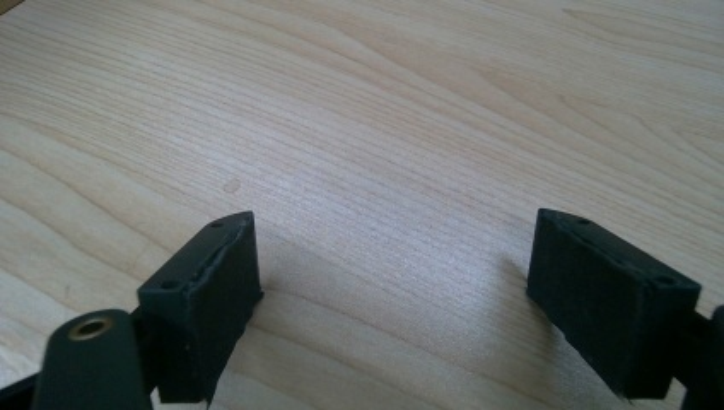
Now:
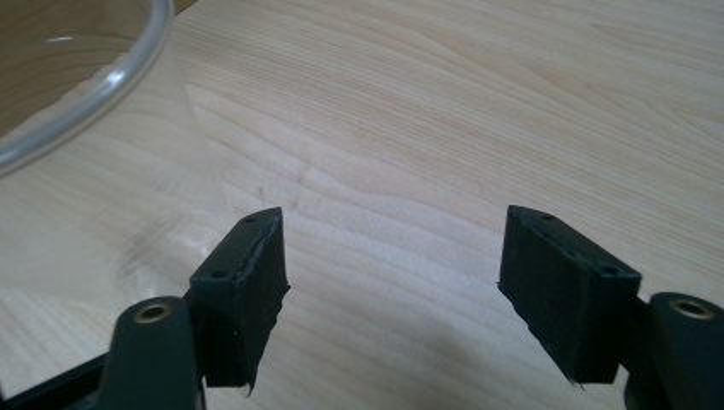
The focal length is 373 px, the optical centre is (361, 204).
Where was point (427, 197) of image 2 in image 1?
[319, 289]
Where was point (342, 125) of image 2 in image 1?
[208, 173]
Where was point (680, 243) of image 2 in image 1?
hidden
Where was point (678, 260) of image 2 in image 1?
hidden
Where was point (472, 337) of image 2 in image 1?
out of view
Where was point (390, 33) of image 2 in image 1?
[295, 30]
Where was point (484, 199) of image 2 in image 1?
[404, 288]
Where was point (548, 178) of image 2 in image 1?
[502, 248]
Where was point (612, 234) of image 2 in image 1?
hidden
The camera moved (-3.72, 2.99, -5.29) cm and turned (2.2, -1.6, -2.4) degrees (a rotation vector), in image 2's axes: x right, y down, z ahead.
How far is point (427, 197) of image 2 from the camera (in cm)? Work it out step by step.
Match in image 1: (319, 289)
Lens distortion: small
Without the rotation = (319, 289) rotated by (-2.2, 1.6, 2.4) degrees = (325, 302)
Shift in y = 302 - 197 = 105 px
Pixels from centre = 302 - 204 = 98 px
Depth = (focal length * move down - pixels from centre * move ahead) / shift = (373 * 2.99 - 98 * (-5.29)) / 105 = (1115.27 - (-518.42)) / 105 = 1633.69 / 105 = 15.6 cm
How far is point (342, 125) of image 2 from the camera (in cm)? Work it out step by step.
Match in image 1: (208, 173)
Lens distortion: small
Without the rotation = (208, 173) rotated by (-2.2, 1.6, 2.4) degrees = (222, 182)
Shift in x = 222 - 342 = -120 px
Pixels from centre = 222 - 361 = -139 px
Depth = (focal length * move right - pixels from centre * move ahead) / shift = (373 * (-3.72) - (-139) * (-5.29)) / (-120) = (-1387.56 - 735.31) / (-120) = -2122.87 / (-120) = 17.7 cm
